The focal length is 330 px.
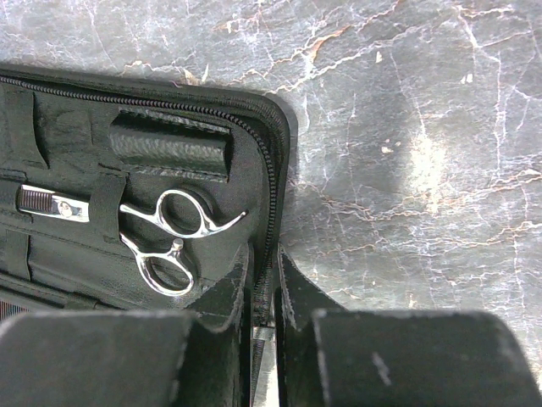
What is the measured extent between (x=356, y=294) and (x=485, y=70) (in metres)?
0.100

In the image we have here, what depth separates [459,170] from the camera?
0.121m

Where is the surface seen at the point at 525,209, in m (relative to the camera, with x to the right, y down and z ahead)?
(0.092, 0.002, 0.118)

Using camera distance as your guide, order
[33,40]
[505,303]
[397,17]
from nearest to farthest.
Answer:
[397,17] < [505,303] < [33,40]

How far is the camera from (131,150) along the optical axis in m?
0.143

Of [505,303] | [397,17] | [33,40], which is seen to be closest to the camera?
[397,17]

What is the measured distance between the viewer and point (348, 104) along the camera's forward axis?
12.5 centimetres

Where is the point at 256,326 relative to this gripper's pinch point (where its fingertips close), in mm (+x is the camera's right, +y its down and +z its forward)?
(-5, 41, 17)

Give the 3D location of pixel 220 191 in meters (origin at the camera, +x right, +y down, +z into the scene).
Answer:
(-0.022, -0.006, 0.146)

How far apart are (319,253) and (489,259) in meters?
0.066

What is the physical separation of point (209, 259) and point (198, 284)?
1.6cm

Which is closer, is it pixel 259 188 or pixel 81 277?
pixel 259 188

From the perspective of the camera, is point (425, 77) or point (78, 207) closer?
point (425, 77)

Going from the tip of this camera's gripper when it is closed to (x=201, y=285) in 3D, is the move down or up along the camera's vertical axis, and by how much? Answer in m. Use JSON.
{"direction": "down", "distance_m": 0.020}

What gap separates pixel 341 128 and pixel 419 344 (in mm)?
106

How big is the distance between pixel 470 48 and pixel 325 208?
75 mm

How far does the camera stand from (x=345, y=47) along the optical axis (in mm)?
119

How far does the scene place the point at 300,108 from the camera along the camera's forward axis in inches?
5.13

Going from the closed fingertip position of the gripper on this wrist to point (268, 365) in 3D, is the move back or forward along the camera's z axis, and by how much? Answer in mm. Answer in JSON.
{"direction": "forward", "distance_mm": 30}

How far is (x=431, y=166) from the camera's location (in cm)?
12.3

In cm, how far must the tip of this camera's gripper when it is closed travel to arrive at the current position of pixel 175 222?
4.5

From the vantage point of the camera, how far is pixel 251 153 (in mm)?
137

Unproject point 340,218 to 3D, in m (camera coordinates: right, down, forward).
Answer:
(0.030, 0.006, 0.140)

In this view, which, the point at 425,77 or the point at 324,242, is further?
the point at 324,242

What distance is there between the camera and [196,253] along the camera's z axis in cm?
16.0

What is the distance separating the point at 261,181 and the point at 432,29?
8.2cm

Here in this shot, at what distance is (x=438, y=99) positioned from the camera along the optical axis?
11.5 centimetres
